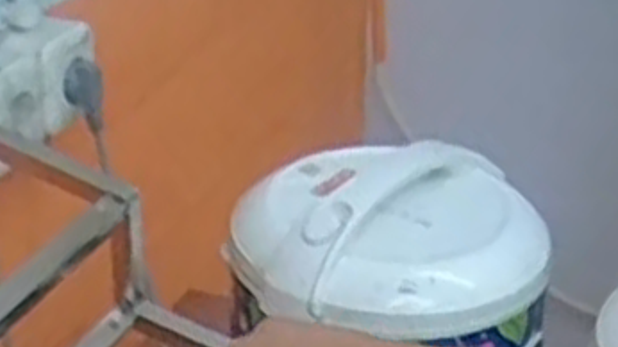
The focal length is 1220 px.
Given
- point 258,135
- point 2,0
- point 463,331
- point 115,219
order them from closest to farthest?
point 115,219
point 463,331
point 2,0
point 258,135

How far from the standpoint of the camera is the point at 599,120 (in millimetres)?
2036

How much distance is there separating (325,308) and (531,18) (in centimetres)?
116.9

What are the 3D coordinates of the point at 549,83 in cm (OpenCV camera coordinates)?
(39.2, -14.7, 200.2)

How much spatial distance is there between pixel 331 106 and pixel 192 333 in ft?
3.537

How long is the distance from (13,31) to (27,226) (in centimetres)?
20.6

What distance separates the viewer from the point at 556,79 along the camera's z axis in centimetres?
199.2

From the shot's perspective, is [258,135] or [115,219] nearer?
[115,219]

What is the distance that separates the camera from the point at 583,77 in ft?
6.497

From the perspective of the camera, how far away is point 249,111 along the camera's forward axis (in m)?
1.606

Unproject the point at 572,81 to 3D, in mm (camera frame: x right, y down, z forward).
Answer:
(428, -149, 1992)

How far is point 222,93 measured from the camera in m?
1.534

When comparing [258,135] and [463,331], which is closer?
[463,331]

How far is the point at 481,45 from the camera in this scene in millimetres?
1986

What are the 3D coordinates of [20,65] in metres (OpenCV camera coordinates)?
(-0.233, -0.087, 0.978)

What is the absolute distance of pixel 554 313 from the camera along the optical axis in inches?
77.58

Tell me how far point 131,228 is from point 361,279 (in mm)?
206

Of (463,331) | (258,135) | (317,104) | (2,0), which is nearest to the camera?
(463,331)

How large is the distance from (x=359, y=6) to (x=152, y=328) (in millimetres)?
1204

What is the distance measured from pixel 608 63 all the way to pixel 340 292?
1.196m

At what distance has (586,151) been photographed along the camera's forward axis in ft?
6.805

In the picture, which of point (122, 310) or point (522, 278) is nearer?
point (122, 310)

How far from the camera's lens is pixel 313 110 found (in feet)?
5.813
